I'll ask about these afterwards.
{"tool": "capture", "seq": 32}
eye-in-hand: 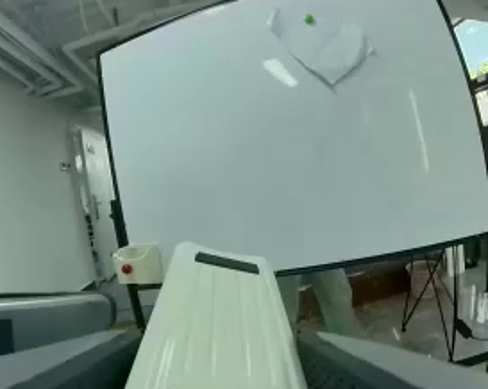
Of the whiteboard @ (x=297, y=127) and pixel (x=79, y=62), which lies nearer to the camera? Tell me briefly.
The whiteboard @ (x=297, y=127) is in front.

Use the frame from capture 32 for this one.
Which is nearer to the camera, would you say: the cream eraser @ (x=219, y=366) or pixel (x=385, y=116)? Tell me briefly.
Looks like the cream eraser @ (x=219, y=366).

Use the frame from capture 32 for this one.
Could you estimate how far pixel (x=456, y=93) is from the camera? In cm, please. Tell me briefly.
It's 68.7 centimetres away.

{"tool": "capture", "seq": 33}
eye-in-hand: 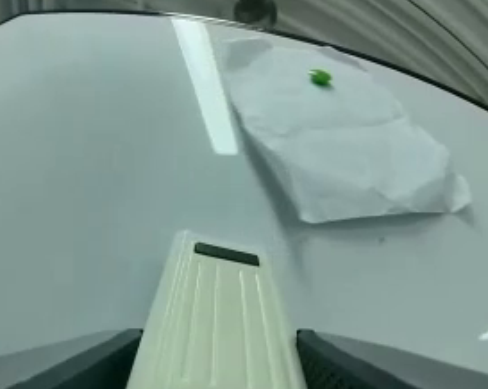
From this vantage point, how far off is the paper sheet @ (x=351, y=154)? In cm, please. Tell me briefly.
Looks like 22.1 centimetres.

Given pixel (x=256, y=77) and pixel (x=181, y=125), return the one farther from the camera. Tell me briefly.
Pixel (x=256, y=77) is the farther one.

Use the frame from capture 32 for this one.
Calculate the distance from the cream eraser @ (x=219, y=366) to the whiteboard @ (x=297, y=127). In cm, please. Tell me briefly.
I get 75.6 centimetres.

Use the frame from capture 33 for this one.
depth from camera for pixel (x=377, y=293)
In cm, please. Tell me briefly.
15.3 centimetres, roughly.

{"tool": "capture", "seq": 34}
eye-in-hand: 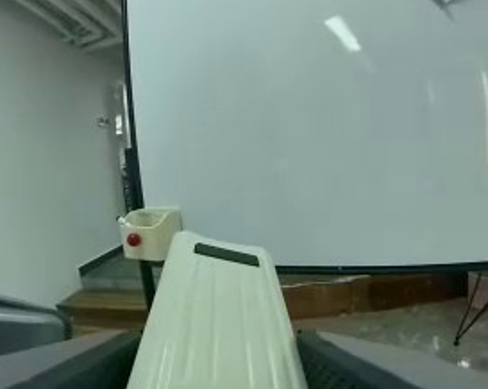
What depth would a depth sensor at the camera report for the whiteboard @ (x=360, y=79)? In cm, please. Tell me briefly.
Close to 48.7 centimetres.

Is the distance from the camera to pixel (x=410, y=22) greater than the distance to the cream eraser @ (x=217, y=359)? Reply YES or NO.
YES

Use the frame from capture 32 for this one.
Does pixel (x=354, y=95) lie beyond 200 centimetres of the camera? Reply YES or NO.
NO

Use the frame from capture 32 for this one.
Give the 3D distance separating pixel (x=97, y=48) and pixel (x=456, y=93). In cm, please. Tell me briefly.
I get 268.3 centimetres.

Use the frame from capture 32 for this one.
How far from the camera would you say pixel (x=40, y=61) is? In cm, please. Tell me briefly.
190.2 centimetres, roughly.

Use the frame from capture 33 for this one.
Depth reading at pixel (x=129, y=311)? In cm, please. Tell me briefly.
It's 12.8 centimetres away.

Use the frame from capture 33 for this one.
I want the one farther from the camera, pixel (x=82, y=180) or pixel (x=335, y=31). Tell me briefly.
Pixel (x=335, y=31) is farther.

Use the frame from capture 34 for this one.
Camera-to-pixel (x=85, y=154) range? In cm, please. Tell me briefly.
Around 243.8 centimetres.

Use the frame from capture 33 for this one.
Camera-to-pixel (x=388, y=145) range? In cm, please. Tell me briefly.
Maybe 24.1 centimetres.

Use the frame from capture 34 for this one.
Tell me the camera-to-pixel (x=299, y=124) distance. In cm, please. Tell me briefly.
Roughly 53.8 centimetres from the viewpoint.

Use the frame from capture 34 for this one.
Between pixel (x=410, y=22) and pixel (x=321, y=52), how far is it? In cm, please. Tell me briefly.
Looks like 18.9 centimetres.

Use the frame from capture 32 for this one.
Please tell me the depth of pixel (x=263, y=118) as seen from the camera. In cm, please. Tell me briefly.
It's roughly 78.8 centimetres from the lens.

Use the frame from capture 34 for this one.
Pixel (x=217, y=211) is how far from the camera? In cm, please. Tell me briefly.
It's roughly 62.5 centimetres from the lens.

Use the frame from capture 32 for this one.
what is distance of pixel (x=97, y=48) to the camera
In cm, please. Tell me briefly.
Pixel (x=97, y=48) sits about 213.7 centimetres away.

